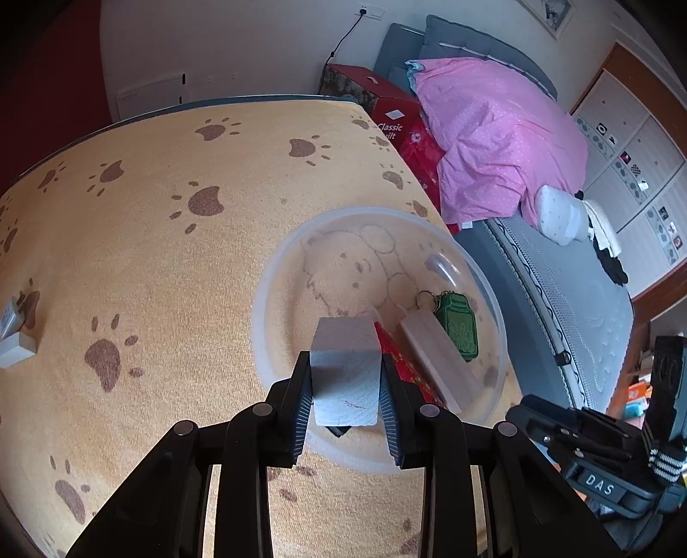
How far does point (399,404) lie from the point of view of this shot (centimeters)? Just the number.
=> 8.1
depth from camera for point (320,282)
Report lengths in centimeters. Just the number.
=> 22.8
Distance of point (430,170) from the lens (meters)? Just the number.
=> 1.127
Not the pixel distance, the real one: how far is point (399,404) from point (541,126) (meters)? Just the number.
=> 1.341
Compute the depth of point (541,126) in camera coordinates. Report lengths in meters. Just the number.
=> 0.758
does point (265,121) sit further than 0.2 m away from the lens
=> yes
